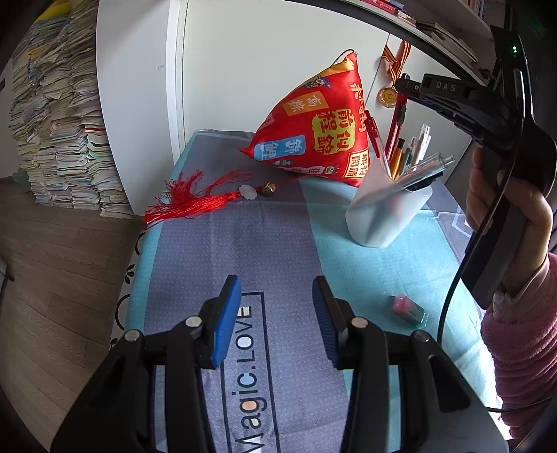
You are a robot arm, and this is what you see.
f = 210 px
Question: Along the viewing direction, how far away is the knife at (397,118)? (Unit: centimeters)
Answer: Close to 18.4 centimeters.

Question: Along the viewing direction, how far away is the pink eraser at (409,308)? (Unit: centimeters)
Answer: Close to 18.4 centimeters.

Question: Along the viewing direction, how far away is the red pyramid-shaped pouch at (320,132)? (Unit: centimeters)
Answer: Close to 22.0 centimeters.

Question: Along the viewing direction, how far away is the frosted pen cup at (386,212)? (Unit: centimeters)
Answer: Close to 19.8 centimeters.

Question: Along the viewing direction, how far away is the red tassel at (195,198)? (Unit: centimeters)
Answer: Close to 23.4 centimeters.

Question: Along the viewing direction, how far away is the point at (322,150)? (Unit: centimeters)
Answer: Close to 23.5 centimeters.

